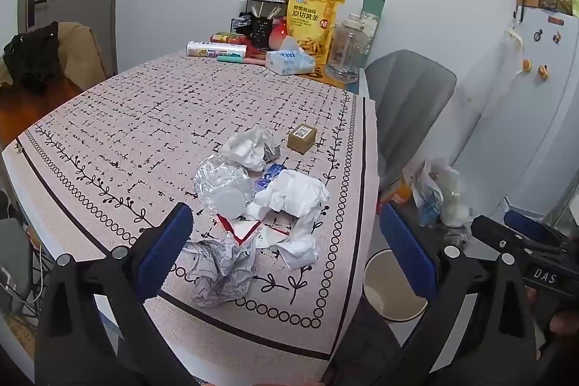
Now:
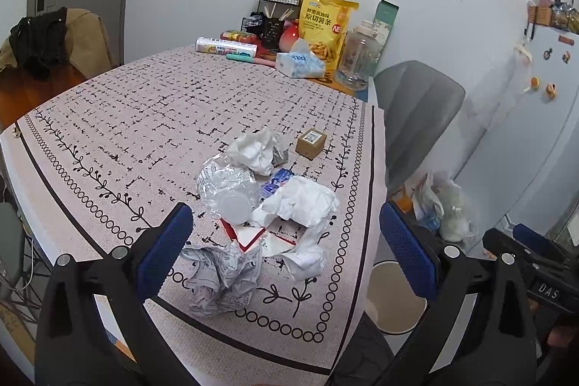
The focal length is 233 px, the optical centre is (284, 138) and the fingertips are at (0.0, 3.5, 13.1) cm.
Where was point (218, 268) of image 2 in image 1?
[216, 259]
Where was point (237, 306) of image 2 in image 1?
[236, 295]
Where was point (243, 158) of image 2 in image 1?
[236, 156]
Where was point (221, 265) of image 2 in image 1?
[218, 256]
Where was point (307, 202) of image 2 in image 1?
[297, 194]
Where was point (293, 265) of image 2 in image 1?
[287, 255]
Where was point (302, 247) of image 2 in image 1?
[295, 236]
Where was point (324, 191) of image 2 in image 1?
[313, 183]
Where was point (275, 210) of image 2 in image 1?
[267, 203]
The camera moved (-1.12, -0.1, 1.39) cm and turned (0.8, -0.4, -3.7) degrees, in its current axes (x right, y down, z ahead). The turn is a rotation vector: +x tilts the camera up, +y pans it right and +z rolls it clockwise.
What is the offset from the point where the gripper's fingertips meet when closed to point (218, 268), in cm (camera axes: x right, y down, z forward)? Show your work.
Match in image 1: (216, 259)
Lens distortion: too large to triangulate
Depth by eye ~ 14.5 cm
Right of the camera ~ -4.8 cm
Down from the camera ~ 9.4 cm
From the fingertips = (right, down, depth) - fingertips = (-4.8, 9.4, 14.5) - (0.0, 3.5, 13.1) = (-4.8, 5.9, 1.4) cm
Between the fingers? no
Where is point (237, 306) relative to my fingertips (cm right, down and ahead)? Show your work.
Match in image 1: (236, 295)
Lens distortion: too large to triangulate
Depth by eye ~ 15.2 cm
Right of the camera ~ -3.9 cm
Down from the camera ~ 13.8 cm
From the fingertips = (right, down, depth) - fingertips = (-3.9, 13.8, 15.2) - (0.0, 3.5, 13.1) = (-3.9, 10.3, 2.1) cm
Between the fingers? no
